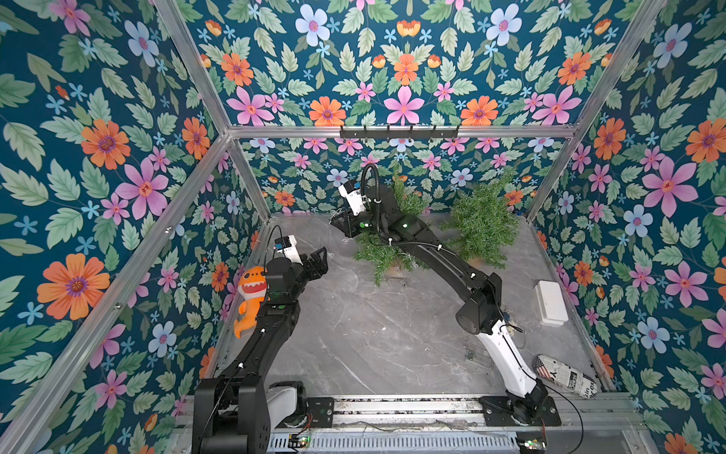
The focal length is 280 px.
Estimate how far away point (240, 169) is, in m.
1.054
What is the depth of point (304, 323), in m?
0.926
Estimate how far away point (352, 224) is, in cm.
73.7
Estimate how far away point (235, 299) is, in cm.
102.8
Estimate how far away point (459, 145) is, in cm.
100.7
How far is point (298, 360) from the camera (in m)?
0.846
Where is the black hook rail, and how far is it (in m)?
(345, 134), 0.933 m
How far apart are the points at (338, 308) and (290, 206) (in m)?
0.542
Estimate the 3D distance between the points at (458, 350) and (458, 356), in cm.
2.0
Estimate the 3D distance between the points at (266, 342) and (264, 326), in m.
0.052
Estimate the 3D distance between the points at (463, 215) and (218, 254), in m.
0.839
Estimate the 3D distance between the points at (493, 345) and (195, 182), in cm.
88.3
